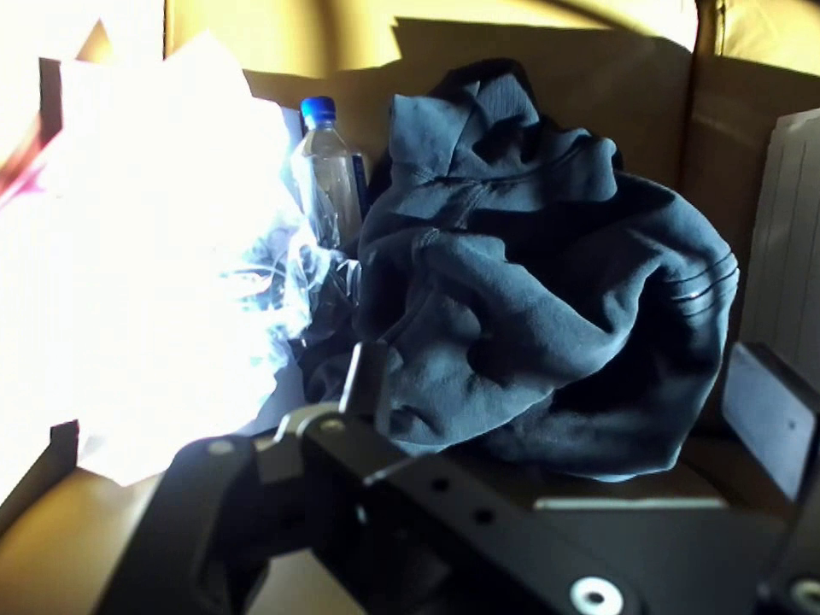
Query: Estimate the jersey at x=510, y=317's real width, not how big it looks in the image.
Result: 31.2 cm.
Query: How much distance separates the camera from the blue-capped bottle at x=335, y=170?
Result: 61.2 cm.
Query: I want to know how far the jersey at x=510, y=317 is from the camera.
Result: 47.8 cm.
